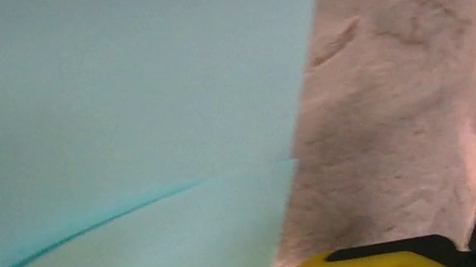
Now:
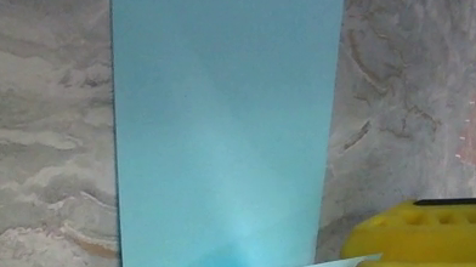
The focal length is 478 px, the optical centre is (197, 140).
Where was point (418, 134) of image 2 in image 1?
[436, 38]
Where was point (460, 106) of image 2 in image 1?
out of view
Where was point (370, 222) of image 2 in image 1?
moved
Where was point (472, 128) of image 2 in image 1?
out of view
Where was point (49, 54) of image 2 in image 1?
out of view
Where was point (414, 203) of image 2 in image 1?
moved
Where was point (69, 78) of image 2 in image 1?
out of view
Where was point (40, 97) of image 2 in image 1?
out of view
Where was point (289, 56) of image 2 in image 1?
out of view
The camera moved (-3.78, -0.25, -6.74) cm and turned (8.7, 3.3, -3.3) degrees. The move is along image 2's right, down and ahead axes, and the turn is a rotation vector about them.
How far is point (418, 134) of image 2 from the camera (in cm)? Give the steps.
In image 1: (436, 38)
Lens distortion: small
Without the rotation = (436, 38) rotated by (-8.7, -3.3, 3.3) degrees = (402, 126)
Shift in x = 402 - 418 = -16 px
Pixels from centre = 402 - 197 = 205 px
Depth = (focal length × move right - pixels from centre × move ahead) / shift = (478 × (-3.78) - 205 × (-6.74)) / (-16) = (-1806.84 - (-1381.7)) / (-16) = -425.14 / (-16) = 26.6 cm
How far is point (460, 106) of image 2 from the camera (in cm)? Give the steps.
In image 1: out of view, so can't triangulate
Depth by eye ≈ 31.7 cm
